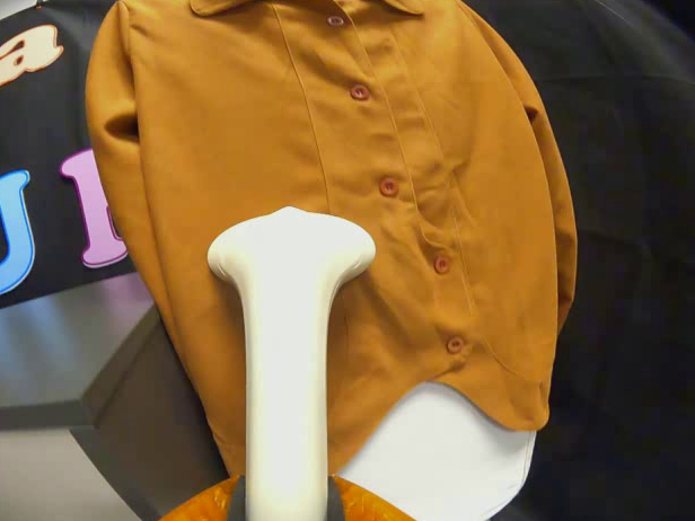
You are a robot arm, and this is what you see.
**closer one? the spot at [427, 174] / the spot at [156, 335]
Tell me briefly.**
The spot at [156, 335], by the look of it.

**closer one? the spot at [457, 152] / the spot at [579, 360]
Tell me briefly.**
The spot at [457, 152], by the look of it.

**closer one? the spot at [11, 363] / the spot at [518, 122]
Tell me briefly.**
The spot at [11, 363], by the look of it.

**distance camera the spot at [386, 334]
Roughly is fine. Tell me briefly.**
12 in, roughly.

